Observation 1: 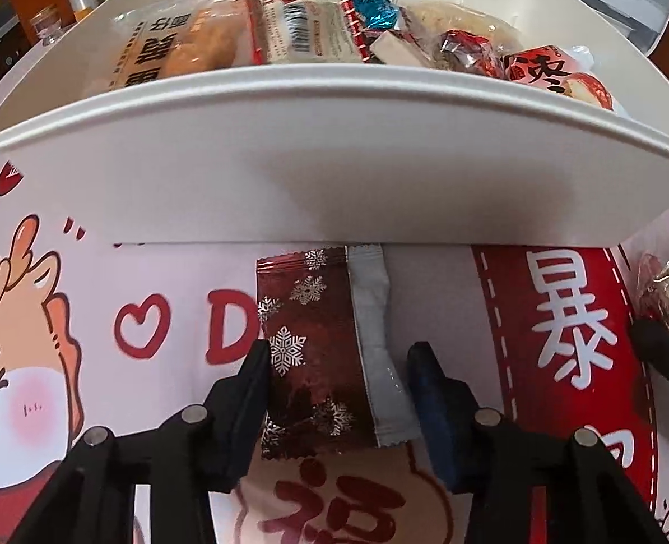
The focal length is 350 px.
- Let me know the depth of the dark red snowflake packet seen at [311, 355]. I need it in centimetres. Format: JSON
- {"result_cm": 11.8}
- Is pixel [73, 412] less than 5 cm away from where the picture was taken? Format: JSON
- {"result": false}
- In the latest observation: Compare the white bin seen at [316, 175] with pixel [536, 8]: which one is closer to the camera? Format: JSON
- {"result": "white bin seen at [316, 175]"}
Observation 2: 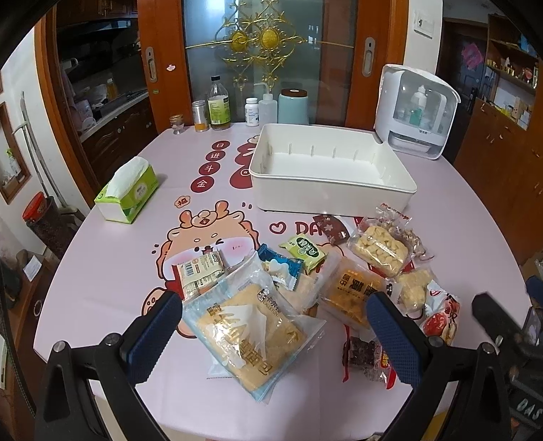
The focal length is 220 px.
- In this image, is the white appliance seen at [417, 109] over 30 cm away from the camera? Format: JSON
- {"result": true}
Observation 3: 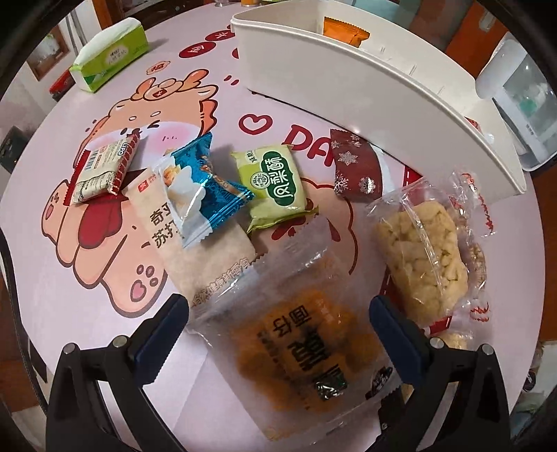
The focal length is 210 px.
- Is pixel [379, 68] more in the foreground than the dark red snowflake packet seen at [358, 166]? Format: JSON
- {"result": true}
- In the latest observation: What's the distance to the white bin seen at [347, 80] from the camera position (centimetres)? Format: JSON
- {"result_cm": 12.4}
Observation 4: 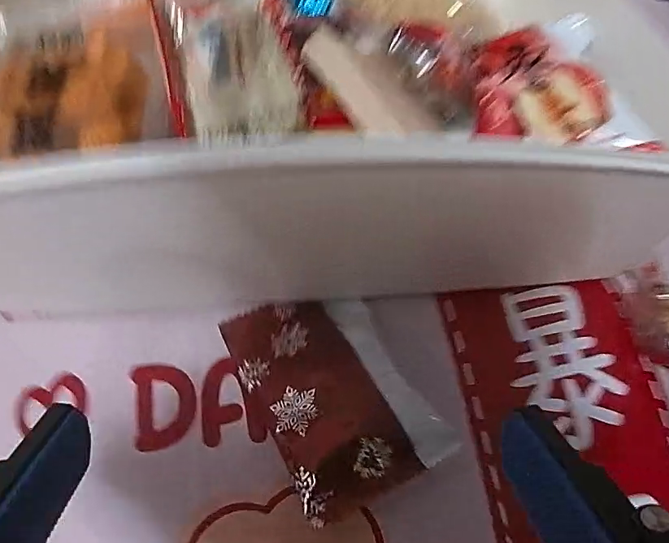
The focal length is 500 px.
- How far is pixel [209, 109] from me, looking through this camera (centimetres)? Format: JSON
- {"result_cm": 14.5}
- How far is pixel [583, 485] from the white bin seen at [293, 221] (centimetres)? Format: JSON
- {"result_cm": 9.5}
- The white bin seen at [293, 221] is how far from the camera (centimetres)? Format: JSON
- {"result_cm": 13.3}
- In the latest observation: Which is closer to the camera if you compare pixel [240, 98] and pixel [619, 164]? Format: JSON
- {"result": "pixel [619, 164]"}
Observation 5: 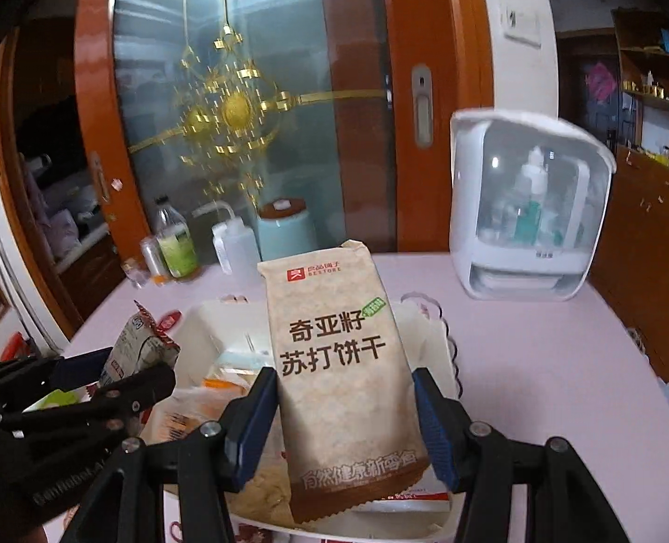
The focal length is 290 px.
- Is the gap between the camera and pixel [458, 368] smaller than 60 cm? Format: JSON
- {"result": true}
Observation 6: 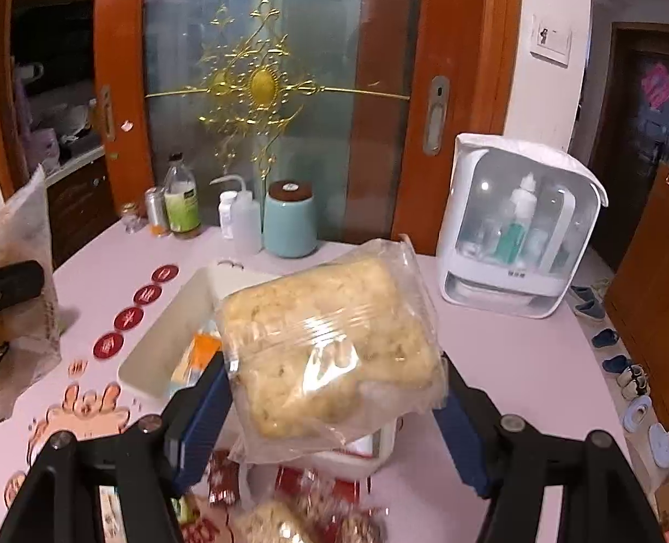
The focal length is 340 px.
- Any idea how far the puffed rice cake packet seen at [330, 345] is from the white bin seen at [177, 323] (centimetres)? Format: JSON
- {"result_cm": 39.6}
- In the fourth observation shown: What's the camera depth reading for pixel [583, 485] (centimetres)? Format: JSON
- {"result_cm": 7.7}
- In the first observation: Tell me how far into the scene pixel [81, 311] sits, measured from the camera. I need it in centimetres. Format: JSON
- {"result_cm": 13.3}
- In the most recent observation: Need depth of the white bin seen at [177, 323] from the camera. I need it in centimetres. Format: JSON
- {"result_cm": 42.7}
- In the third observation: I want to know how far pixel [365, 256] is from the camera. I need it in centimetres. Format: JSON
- {"result_cm": 15.0}
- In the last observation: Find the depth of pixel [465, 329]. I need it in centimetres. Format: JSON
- {"result_cm": 53.4}
